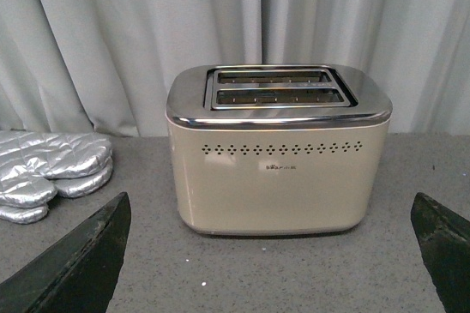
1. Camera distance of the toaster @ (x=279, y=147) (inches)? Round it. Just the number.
14
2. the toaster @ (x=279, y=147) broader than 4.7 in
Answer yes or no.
yes
